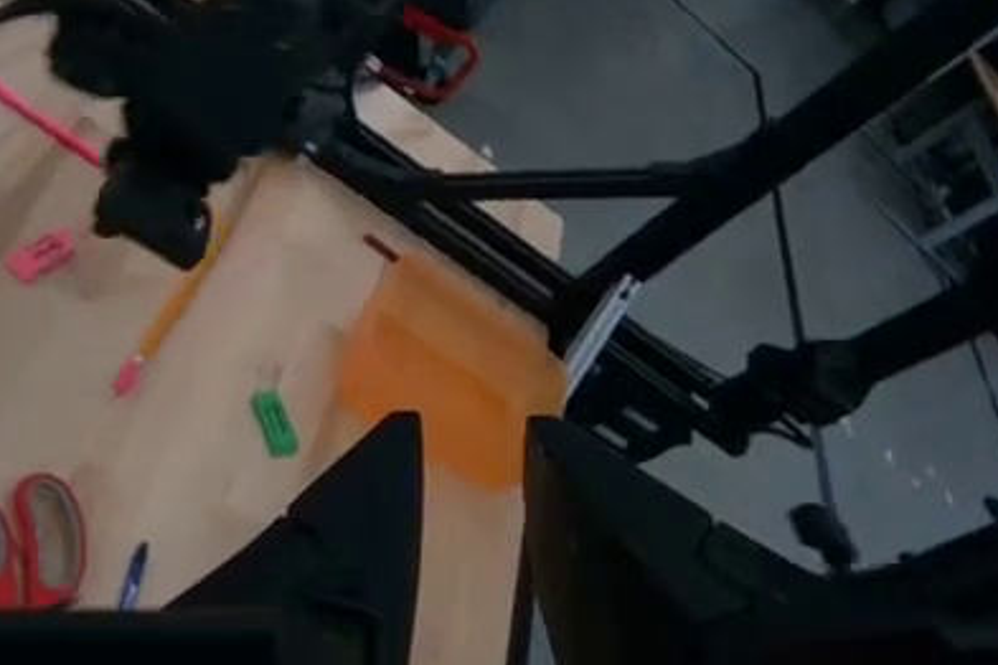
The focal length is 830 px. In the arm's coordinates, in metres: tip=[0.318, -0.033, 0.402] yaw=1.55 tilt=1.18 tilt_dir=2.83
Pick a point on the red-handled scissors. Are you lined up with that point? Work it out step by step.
Red-handled scissors: at (24, 567)
Going straight down, the gripper lands: below the image
Error right in the image ~ 0.008 m
Error up in the image ~ 0.143 m
Image right, in the arm's axes = (cos(yaw), sin(yaw)) = (cos(1.55), sin(1.55)) = (0.021, 1.000)
Image up, in the arm's axes = (-sin(yaw), cos(yaw)) = (-1.000, 0.021)
Move = error right * image right + error up * image up = 0.008 * (0.021, 1.000) + 0.143 * (-1.000, 0.021) = (-0.143, 0.011) m
Target = tip + move = (0.318, -0.033) + (-0.143, 0.011) = (0.175, -0.022) m
Distance to move = sqrt((-0.143)**2 + 0.011**2) = 0.143 m
Lined up (within 0.02 m)? 0.143 >= 0.02, so no
